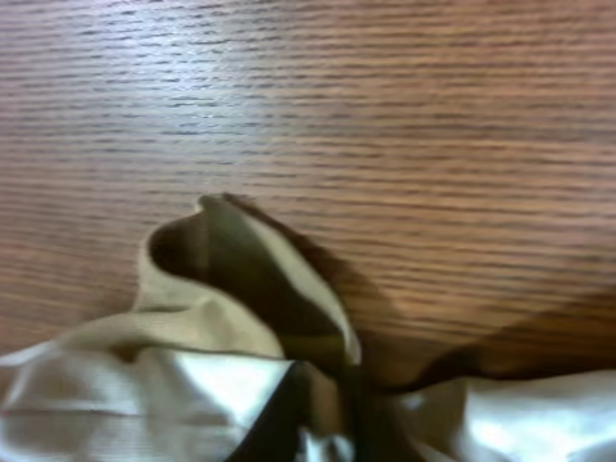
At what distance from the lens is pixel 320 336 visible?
0.114 metres

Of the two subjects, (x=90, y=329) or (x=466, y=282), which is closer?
(x=466, y=282)

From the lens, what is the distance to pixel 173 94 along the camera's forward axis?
110 millimetres

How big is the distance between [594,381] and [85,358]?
0.143m

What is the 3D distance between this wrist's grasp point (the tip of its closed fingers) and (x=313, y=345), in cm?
2.1

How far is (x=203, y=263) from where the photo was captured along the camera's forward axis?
0.120 meters

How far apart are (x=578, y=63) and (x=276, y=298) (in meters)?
0.088

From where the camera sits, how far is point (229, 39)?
0.100 m

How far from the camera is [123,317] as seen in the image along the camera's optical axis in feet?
0.427

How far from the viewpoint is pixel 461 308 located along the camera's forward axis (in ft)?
0.331

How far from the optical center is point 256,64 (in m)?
0.100

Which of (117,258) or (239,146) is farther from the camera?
(117,258)

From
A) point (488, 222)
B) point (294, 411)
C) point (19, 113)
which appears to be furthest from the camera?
point (19, 113)

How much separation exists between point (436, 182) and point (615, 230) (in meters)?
0.039

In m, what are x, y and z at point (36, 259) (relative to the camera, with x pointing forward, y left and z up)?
(0.147, 0.093, -0.010)

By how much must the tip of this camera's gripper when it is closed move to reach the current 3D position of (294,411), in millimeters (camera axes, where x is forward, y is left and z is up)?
(-25, 8, 4)

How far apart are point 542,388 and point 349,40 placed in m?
0.093

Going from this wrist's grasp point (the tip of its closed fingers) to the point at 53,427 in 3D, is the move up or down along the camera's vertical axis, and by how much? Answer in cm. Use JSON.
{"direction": "down", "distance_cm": 3.1}

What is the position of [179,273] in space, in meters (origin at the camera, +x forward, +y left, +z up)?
(0.123, 0.037, -0.012)

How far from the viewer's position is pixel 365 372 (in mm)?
116

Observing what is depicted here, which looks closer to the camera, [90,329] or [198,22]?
[198,22]

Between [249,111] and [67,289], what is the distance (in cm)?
9.4

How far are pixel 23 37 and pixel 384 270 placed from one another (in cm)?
11.9

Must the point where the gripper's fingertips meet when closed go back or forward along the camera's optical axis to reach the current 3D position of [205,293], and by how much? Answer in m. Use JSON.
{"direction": "forward", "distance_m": 0.023}

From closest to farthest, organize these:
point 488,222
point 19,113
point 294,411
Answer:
point 294,411, point 488,222, point 19,113

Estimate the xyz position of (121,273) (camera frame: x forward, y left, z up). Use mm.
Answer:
(136, 59, -14)

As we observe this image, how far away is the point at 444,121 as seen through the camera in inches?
3.51
